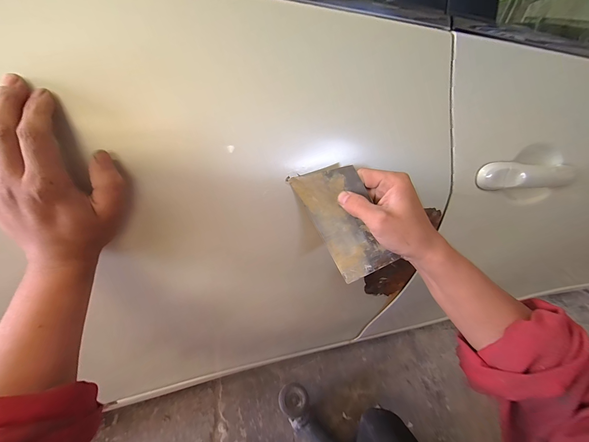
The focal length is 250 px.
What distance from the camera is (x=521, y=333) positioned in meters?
0.24

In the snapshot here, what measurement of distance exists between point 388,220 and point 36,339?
1.055 ft

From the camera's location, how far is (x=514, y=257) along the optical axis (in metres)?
1.63

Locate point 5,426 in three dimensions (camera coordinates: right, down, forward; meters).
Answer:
(-0.183, 0.130, 0.160)

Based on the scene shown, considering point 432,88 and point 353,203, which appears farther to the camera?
point 432,88

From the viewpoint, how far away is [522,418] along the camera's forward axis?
287 mm

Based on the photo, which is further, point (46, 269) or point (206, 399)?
point (206, 399)

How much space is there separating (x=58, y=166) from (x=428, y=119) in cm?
45.2

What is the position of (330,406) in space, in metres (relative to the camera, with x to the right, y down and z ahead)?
(0.123, 0.635, 0.866)

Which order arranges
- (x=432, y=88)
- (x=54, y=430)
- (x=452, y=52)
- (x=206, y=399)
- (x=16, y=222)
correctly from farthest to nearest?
1. (x=206, y=399)
2. (x=432, y=88)
3. (x=452, y=52)
4. (x=16, y=222)
5. (x=54, y=430)

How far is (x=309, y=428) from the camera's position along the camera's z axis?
0.75 m

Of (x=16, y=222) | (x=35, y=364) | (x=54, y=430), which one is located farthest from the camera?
(x=16, y=222)

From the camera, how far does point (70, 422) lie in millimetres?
187

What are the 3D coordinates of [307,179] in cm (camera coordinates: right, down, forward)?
(1.5, -5.0, 30.3)

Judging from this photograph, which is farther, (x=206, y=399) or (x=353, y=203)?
(x=206, y=399)

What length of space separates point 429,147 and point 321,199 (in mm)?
232

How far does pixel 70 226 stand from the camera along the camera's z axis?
0.23 metres

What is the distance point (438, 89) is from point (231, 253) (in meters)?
0.72

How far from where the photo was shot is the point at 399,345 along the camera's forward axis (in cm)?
103.4

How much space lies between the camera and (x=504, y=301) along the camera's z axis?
270mm

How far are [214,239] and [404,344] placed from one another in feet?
2.83

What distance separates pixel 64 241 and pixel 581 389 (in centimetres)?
50.0

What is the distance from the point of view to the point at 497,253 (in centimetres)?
169.8
